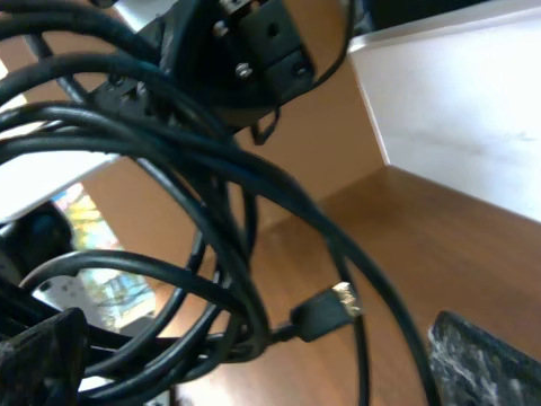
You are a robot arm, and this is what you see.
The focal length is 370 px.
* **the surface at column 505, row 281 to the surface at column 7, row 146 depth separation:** 19.2 in
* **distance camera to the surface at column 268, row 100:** 7.5 in
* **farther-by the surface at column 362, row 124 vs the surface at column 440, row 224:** 12.2 in
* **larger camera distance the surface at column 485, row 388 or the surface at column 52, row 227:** the surface at column 52, row 227
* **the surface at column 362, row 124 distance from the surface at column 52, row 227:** 35.8 in
